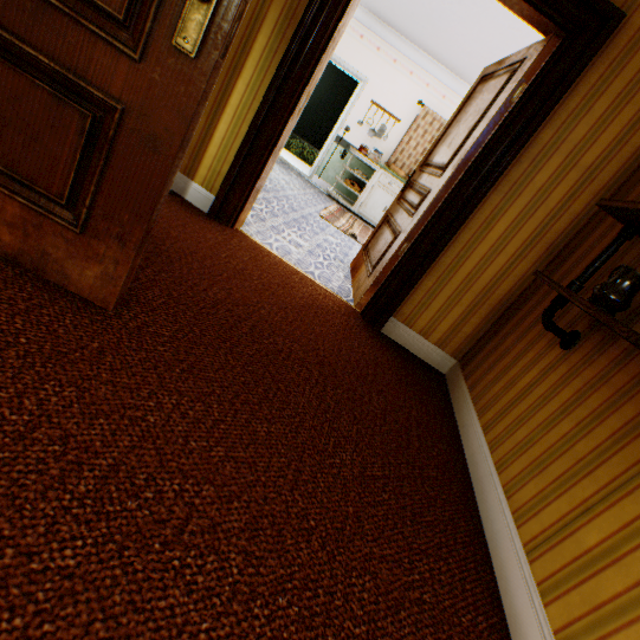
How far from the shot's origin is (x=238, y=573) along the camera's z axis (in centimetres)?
100

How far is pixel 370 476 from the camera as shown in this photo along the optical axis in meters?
1.60

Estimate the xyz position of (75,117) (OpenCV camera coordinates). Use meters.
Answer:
(-0.79, -0.65, 1.24)

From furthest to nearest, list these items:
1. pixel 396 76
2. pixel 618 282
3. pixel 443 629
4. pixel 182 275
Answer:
1. pixel 396 76
2. pixel 182 275
3. pixel 618 282
4. pixel 443 629

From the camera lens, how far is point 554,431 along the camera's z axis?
1.72 meters

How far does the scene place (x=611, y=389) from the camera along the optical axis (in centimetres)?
158

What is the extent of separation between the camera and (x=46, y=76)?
1.21 meters

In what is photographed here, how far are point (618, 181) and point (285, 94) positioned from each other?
7.63ft

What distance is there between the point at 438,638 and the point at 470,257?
2339 millimetres

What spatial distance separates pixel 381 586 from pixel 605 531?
0.78 metres

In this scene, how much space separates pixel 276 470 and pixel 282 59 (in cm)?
258

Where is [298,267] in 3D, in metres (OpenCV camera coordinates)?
(-0.18, -0.45, 3.27)

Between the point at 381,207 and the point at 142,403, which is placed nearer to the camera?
the point at 142,403

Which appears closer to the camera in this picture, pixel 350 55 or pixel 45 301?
pixel 45 301

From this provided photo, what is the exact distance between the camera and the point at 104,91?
3.99ft

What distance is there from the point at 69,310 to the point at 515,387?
7.38ft

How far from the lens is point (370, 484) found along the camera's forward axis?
1.56 m

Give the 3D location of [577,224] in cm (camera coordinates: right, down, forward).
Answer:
(181, -67, 261)

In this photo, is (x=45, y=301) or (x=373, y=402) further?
(x=373, y=402)

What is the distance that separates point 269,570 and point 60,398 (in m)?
0.78

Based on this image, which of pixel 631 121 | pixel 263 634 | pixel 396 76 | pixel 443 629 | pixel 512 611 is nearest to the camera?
pixel 263 634

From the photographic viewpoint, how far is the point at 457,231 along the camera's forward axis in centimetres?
271

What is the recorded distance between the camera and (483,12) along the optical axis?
15.6 feet
